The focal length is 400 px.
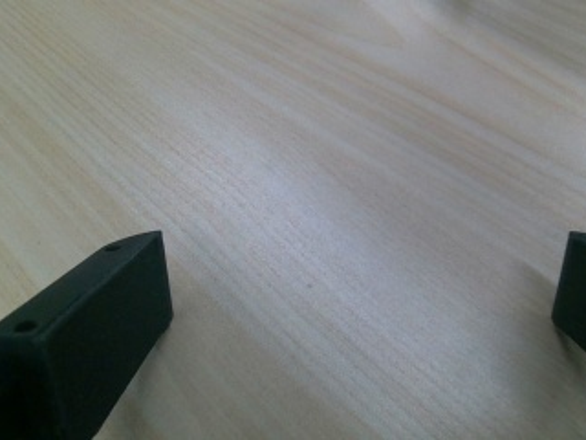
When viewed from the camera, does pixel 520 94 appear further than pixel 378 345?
Yes

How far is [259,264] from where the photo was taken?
13.2cm

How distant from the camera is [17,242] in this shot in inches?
5.62

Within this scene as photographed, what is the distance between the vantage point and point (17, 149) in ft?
0.53

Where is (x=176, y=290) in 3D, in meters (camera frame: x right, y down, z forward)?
(-0.037, 0.023, 0.130)

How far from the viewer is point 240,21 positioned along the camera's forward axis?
0.19 m

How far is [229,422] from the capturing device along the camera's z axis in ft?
0.37

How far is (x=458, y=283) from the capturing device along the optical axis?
124 millimetres

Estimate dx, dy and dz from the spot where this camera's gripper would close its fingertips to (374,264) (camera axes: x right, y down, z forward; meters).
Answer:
(0.009, 0.006, 0.018)

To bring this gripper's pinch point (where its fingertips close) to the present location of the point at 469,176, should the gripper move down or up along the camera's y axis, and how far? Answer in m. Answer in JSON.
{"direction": "up", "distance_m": 0.024}

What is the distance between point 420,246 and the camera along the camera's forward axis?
0.428ft

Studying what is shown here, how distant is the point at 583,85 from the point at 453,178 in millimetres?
77

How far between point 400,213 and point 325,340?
5.0cm

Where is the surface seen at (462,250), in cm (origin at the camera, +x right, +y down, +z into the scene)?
(5.7, 1.0, 12.9)

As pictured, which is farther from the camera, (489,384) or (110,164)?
(110,164)

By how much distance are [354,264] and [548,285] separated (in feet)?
0.21

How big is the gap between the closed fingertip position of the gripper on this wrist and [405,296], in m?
0.03

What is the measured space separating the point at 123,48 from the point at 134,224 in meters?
0.09

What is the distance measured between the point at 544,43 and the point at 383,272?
134mm

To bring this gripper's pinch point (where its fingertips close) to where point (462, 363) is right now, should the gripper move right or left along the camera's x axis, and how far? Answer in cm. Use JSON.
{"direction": "right", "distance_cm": 3.2}

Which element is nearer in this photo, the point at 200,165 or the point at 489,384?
the point at 489,384

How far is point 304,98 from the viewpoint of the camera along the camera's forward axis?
0.16 m

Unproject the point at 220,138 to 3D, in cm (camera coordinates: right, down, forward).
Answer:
(-2.8, -3.1, 15.6)

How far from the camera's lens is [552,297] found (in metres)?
0.12

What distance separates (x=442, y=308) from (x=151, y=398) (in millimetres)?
87
